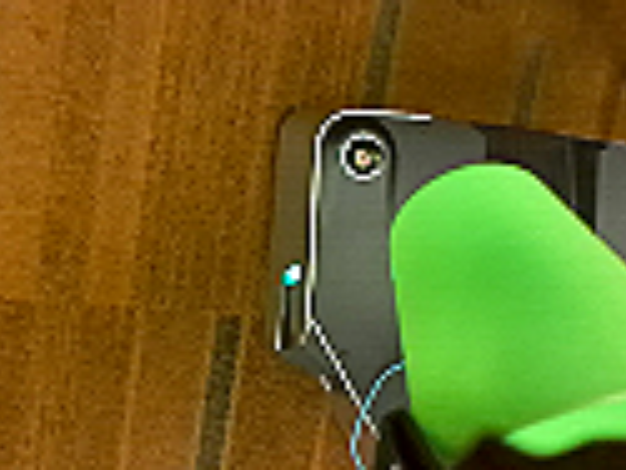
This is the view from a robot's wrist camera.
**what is the distance from camera to the surface at column 112, row 397 minus the distance to the surface at column 513, row 292**
25.7 inches behind.

**Determine the distance from the surface at column 383, row 372 to the surface at column 513, row 292.**
Best guess: 17.0 inches.

**What's the camera's distance to the surface at column 202, row 277?**
It's about 31.2 inches away.

**Depth reading at the surface at column 383, row 372?**
Somewhere near 21.2 inches.

**How far off is the surface at column 147, row 207 from whoever took this picture?**
It's roughly 29.9 inches from the lens.

**How far away does the surface at column 242, row 267 sit from the point where this was shot?**
Roughly 31.8 inches.

